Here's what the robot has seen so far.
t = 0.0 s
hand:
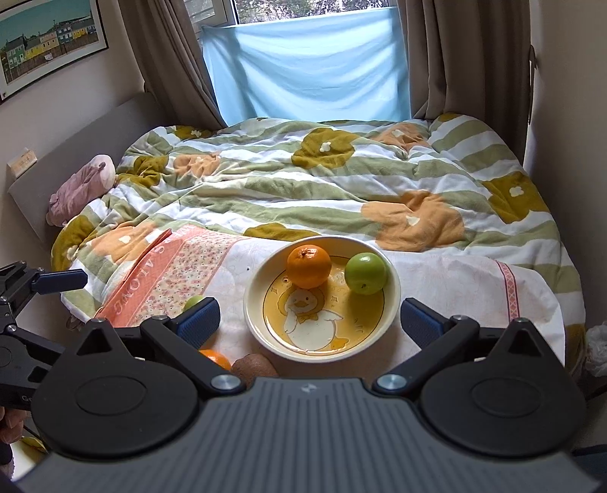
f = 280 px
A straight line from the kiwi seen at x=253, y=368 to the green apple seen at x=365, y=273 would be 17.5 cm long.
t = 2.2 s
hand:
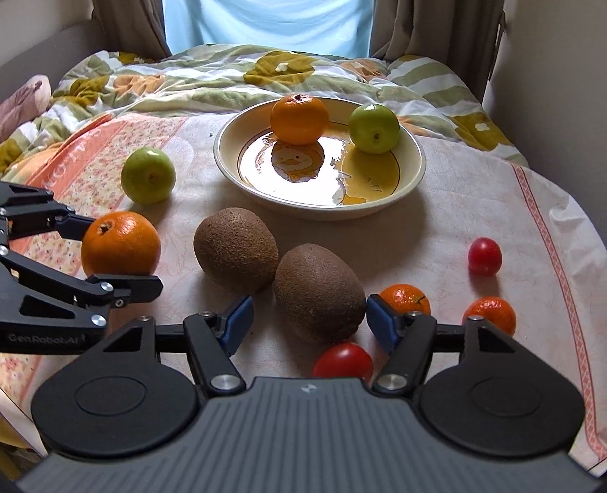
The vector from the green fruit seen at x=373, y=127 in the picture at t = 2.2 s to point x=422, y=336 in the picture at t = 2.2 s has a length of 22.9 cm.
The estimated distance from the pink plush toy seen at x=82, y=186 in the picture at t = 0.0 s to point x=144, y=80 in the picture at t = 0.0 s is 91.9 cm.
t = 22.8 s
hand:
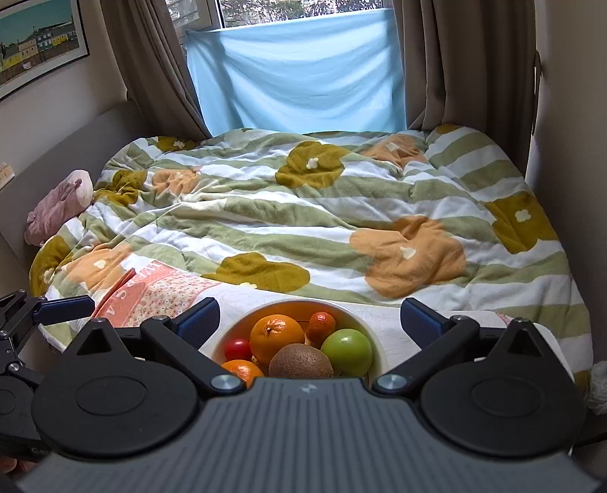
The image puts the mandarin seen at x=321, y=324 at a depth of 30.4 cm.
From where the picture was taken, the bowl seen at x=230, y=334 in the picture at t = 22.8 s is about 31.9 cm away.
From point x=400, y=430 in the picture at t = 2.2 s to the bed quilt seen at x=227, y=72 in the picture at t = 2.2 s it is 110.7 cm.
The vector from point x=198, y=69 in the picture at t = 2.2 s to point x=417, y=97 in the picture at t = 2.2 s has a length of 83.3 cm.
